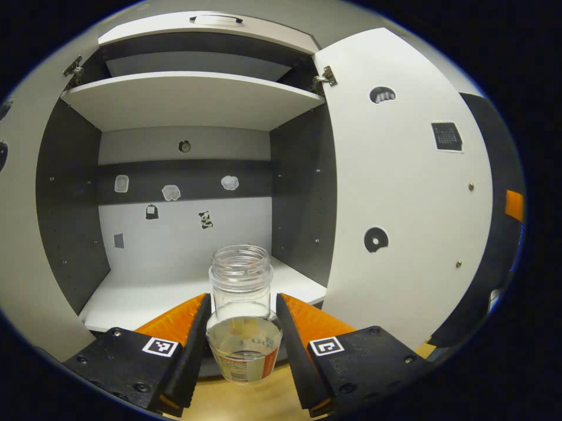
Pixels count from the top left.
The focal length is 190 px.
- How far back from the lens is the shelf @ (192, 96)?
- 25.8 cm.
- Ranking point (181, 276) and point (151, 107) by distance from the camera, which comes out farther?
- Point (181, 276).
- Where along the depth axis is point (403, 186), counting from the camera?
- 20.7 cm.
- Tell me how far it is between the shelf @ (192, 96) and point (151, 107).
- 9.4 cm.
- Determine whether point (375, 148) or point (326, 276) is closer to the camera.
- Point (375, 148).
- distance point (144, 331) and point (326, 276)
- 33.7 cm.
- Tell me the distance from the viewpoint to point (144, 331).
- 5.8 cm.
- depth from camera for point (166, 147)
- 37.2 cm.
